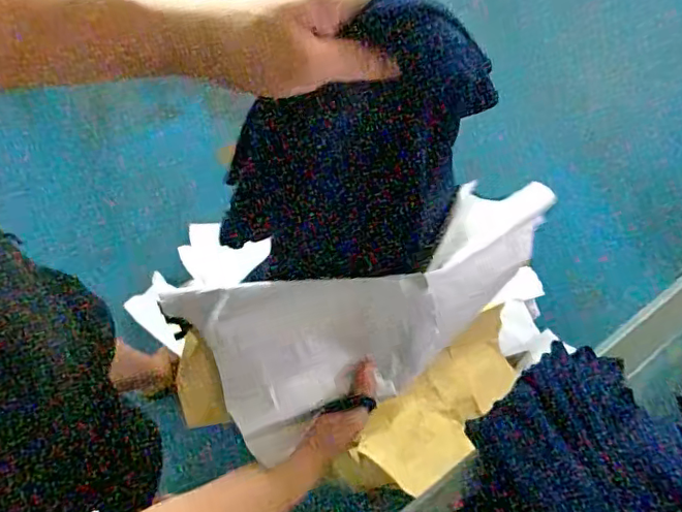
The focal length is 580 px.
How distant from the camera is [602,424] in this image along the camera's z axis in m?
0.66

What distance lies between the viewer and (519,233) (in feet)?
1.93

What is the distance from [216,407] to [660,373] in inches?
19.35

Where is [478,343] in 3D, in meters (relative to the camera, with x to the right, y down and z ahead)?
(0.278, 0.176, 1.169)

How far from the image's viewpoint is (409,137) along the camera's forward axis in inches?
17.75

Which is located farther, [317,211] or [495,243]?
[495,243]

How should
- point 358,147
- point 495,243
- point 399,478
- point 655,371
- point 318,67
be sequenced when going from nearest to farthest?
point 318,67 < point 358,147 < point 495,243 < point 655,371 < point 399,478

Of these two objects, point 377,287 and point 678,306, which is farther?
point 678,306

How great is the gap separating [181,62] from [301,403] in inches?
13.02

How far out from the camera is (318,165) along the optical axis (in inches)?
18.16

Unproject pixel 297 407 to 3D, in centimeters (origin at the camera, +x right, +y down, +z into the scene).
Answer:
(-4.2, 14.5, 55.4)

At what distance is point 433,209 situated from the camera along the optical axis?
0.49 metres

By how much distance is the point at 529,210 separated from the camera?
600 mm

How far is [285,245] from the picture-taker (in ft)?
1.67

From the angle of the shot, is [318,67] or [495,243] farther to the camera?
[495,243]

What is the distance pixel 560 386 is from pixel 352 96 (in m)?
0.46

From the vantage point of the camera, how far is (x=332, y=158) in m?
0.46

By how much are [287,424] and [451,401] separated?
615mm

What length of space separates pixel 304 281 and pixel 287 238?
0.158 feet

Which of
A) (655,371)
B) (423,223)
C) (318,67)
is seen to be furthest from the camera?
(655,371)

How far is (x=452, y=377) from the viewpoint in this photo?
1.12 m

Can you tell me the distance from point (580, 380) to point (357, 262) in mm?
341

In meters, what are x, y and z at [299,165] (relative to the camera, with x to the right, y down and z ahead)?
(-0.033, -0.071, 0.458)
